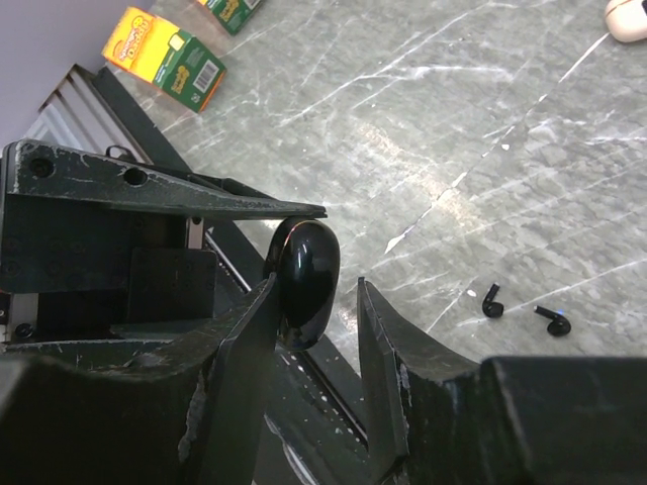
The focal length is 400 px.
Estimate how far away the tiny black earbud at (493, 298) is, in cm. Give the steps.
Real size ~ 3.0 cm
Edge pixels: (493, 284), (493, 317)
Apparent size = 317 - 284 = 33 px
Depth = focal length * real size / apparent size = 400 * 3.0 / 33 = 36.4 cm
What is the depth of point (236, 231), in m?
0.465
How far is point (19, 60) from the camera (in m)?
0.553
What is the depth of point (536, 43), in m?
0.380
